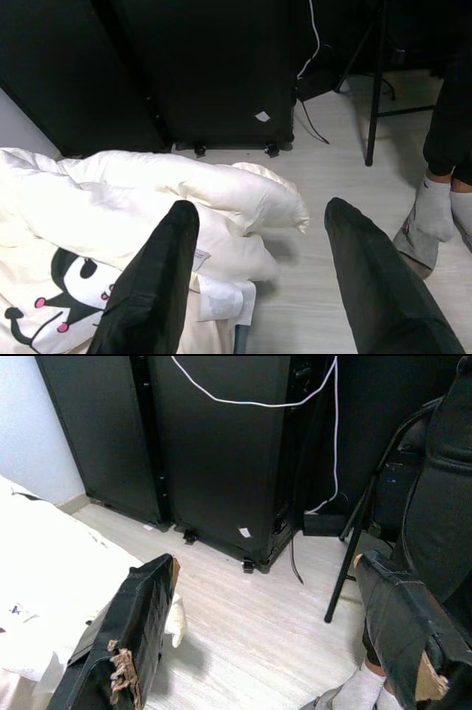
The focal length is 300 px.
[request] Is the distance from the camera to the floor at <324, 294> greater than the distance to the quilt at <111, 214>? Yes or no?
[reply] Yes
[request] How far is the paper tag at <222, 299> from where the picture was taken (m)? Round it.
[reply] 0.37 m
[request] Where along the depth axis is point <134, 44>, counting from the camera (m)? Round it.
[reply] 0.83 m
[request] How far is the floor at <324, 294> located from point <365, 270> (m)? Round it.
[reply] 0.78 m
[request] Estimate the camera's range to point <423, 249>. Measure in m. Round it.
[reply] 0.77 m
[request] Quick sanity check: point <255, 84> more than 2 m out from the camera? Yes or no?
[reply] No
